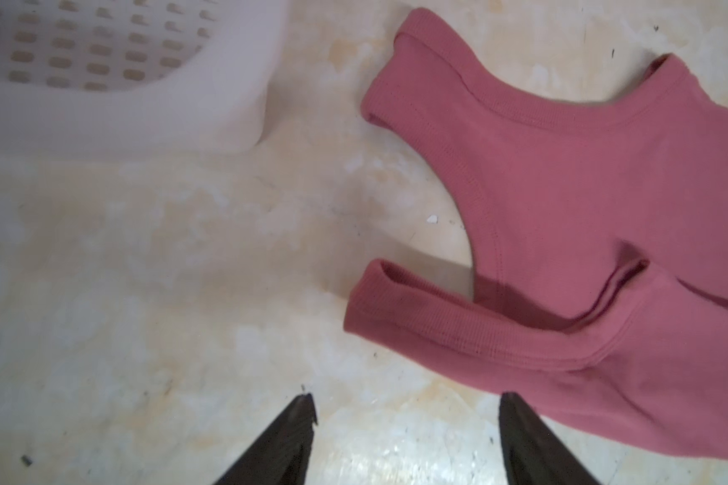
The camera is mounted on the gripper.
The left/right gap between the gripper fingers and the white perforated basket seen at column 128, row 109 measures 2.2 inches to the left.
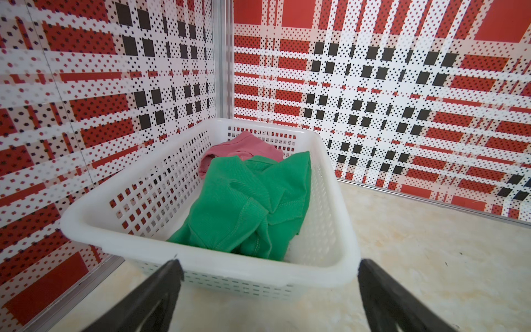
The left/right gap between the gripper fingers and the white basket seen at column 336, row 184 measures 3.7 inches to the right.
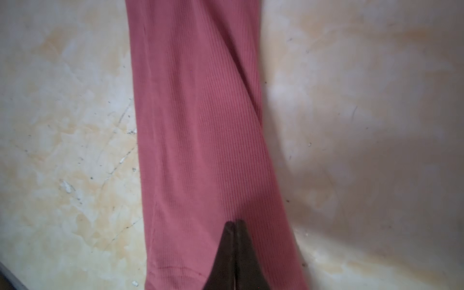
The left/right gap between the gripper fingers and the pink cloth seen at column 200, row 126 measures 0.9 inches to the left.
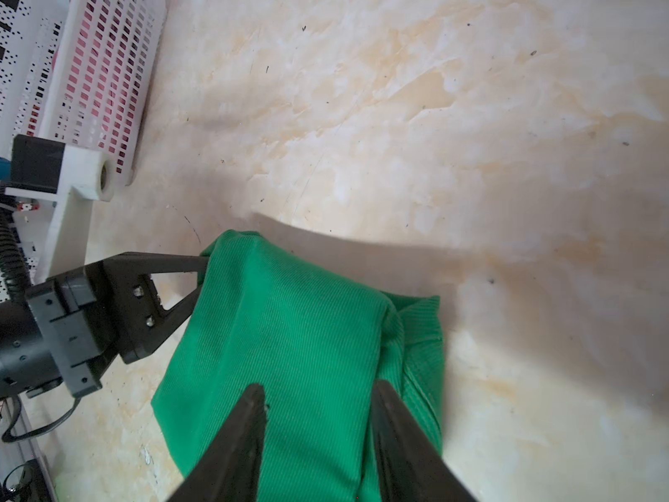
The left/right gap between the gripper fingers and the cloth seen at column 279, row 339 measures 0.8 inches to the left.
